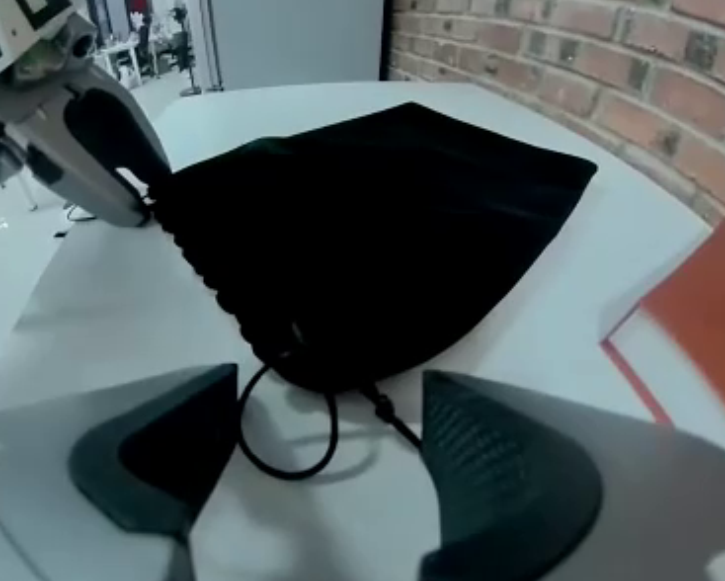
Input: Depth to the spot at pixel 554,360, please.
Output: About 130mm.
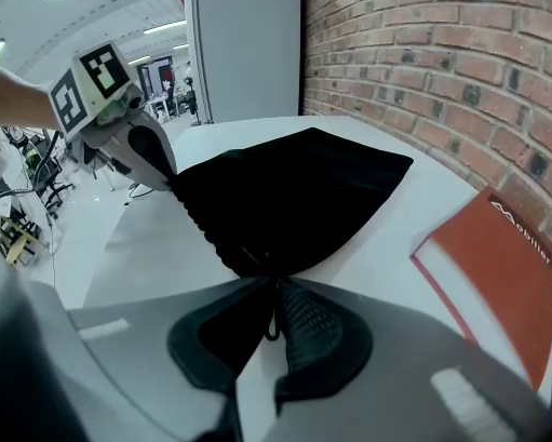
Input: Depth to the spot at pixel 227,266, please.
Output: About 134mm.
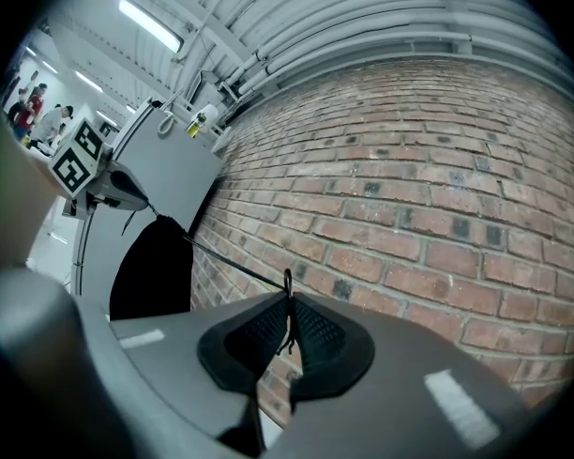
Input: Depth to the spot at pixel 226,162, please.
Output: About 943mm.
